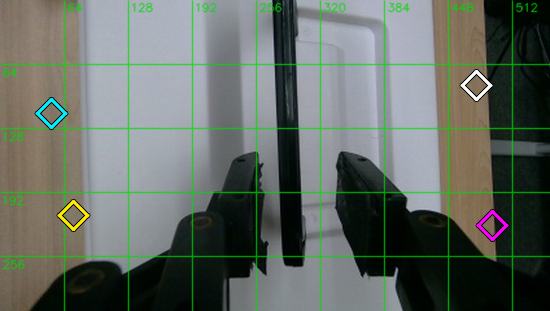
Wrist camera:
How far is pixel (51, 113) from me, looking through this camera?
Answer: Estimated at 224 millimeters.
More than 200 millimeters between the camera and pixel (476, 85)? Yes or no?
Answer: yes
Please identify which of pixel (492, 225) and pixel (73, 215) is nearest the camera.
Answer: Should be pixel (73, 215).
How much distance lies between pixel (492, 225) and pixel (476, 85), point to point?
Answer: Roughly 187 millimeters in a straight line.
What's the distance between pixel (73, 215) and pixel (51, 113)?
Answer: Looks like 84 millimeters.
